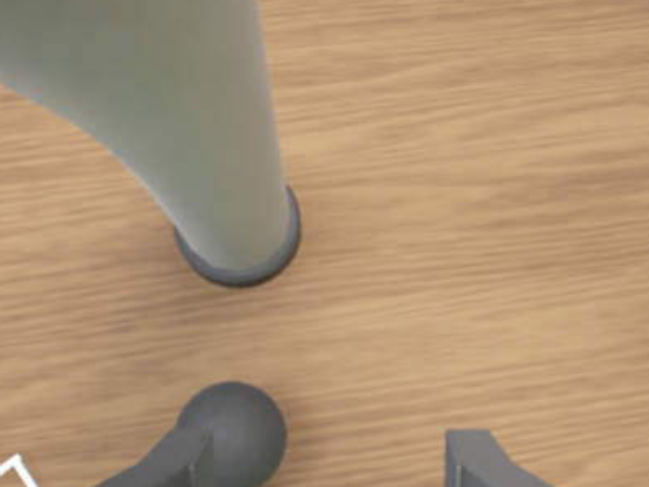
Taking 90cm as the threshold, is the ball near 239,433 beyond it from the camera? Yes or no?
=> No
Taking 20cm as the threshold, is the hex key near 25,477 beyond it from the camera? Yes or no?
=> Yes
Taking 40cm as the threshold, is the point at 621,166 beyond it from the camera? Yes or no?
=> Yes
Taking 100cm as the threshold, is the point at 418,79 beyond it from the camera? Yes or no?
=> No
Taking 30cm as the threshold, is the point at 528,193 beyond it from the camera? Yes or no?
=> Yes
